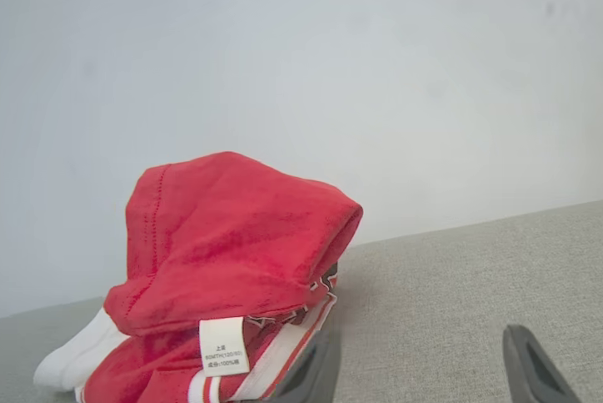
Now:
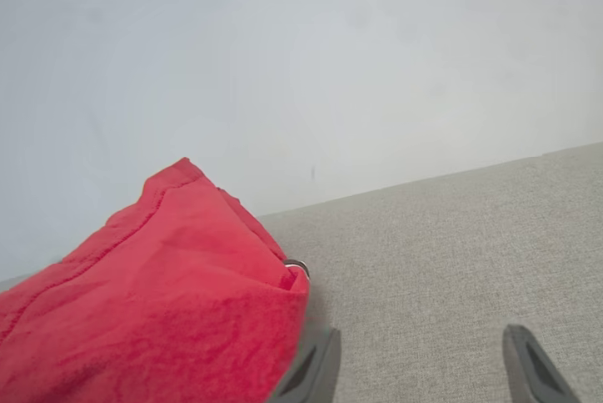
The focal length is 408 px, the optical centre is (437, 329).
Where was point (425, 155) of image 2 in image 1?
[408, 208]
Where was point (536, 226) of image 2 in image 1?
[513, 296]
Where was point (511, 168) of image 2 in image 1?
[491, 229]
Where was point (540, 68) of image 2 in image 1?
[521, 130]
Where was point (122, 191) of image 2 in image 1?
[102, 235]
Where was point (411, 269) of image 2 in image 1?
[388, 339]
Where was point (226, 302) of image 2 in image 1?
moved
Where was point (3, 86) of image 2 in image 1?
out of view
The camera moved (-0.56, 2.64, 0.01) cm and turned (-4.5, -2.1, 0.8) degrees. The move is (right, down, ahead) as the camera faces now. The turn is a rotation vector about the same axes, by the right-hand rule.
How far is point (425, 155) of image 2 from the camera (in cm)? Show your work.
Match in image 1: (408, 208)
Lens distortion: small
With the camera's turn undone = (408, 208) rotated by (4.5, 2.1, -0.8) degrees = (420, 173)
Shift in y = 173 − 155 = 18 px
Pixels from centre = 173 − 329 = -156 px
Depth = (focal length × move down − pixels from centre × move ahead) ÷ shift = (408 × 2.64 − (-156) × 0.01) ÷ 18 = (1077.12 − (-1.56)) ÷ 18 = 1078.68 ÷ 18 = 59.9 cm
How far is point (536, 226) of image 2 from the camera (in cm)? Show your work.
Match in image 1: (513, 296)
Lens distortion: small
With the camera's turn undone = (513, 296) rotated by (4.5, 2.1, -0.8) degrees = (529, 262)
Shift in y = 262 − 226 = 36 px
Pixels from centre = 262 − 329 = -67 px
Depth = (focal length × move down − pixels from centre × move ahead) ÷ shift = (408 × 2.64 − (-67) × 0.01) ÷ 36 = (1077.12 − (-0.67)) ÷ 36 = 1077.79 ÷ 36 = 29.9 cm
